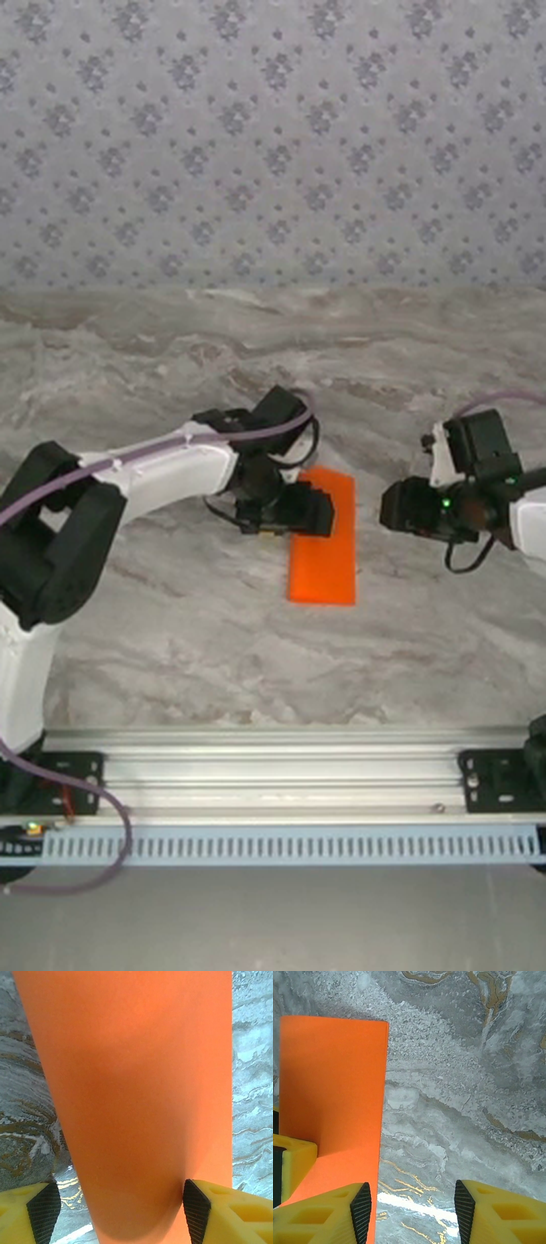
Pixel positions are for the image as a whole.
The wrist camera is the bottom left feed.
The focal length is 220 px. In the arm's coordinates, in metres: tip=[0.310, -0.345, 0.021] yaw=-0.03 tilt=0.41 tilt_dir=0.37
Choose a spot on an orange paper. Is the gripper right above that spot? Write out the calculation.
Orange paper: at (136, 1085)
Spot straight below the gripper: (116, 1188)
Offset right in the image ≈ 0.008 m
Offset up in the image ≈ 0.045 m
Image right, in the arm's axes = (cos(yaw), sin(yaw)) = (cos(-0.03), sin(-0.03)) = (1.000, -0.030)
Image up, in the arm's axes = (-sin(yaw), cos(yaw)) = (0.030, 1.000)
Move = offset right × image right + offset up × image up = 0.008 × (1.000, -0.030) + 0.045 × (0.030, 1.000) = (0.009, 0.045) m
New position = tip + move = (0.310, -0.345) + (0.009, 0.045) = (0.319, -0.300) m
Distance to move = √(0.009² + 0.045²) = 0.046 m
Lined up (within 0.02 m)? 0.046 ≥ 0.02, so no
